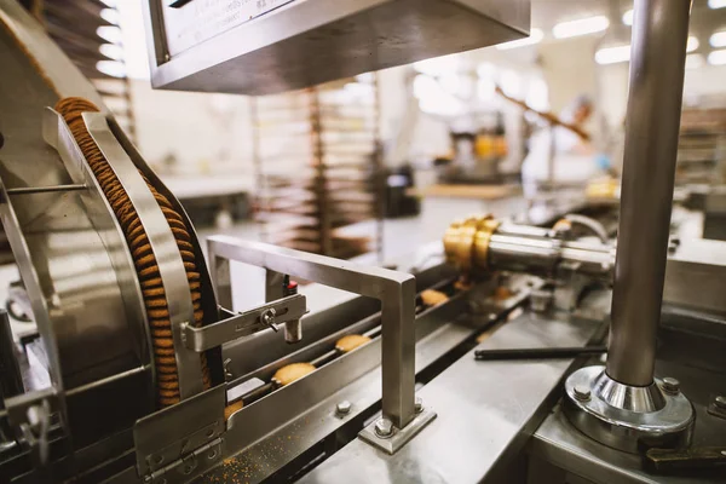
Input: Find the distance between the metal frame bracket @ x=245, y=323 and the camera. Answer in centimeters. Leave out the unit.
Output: 54.3
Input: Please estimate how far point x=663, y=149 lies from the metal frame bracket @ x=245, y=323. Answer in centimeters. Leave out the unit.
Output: 53.0
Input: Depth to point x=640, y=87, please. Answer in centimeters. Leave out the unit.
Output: 59.2
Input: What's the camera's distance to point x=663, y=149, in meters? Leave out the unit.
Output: 0.588
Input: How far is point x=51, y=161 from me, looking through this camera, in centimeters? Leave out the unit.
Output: 68.8
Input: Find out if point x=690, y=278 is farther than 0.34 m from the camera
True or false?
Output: True.
